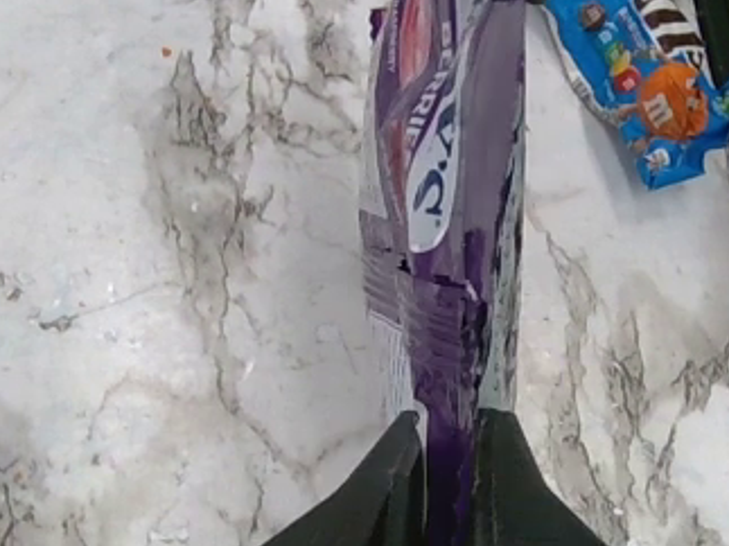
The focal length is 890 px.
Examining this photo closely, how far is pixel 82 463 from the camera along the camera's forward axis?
10.98 inches

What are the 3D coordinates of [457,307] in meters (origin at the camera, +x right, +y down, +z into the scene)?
(0.012, 0.005, 0.117)

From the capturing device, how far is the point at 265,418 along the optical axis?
0.287 meters

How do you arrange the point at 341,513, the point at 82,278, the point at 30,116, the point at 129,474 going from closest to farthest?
the point at 341,513 < the point at 129,474 < the point at 82,278 < the point at 30,116

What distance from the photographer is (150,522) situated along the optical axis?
27.3 cm

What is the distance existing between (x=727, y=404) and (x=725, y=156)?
103mm

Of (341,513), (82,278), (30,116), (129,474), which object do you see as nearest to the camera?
(341,513)

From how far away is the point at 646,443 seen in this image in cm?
29.1

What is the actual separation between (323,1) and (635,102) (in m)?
0.126

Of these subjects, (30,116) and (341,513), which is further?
(30,116)

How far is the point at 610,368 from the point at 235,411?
12.7 centimetres

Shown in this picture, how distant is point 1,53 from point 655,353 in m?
0.253

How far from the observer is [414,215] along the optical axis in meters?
0.123

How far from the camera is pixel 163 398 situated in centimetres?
28.8

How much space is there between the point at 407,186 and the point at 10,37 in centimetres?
25.7

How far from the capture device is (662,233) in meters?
0.323

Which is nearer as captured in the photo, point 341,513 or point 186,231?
point 341,513

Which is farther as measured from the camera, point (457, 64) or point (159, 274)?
point (159, 274)

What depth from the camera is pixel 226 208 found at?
0.315m

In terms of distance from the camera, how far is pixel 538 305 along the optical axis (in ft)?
1.011

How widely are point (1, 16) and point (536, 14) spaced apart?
7.81 inches

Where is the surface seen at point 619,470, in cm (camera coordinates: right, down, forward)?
(8.6, 6.6, 28.6)

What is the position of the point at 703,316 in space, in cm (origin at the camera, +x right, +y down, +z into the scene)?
(12.4, 1.6, 31.0)
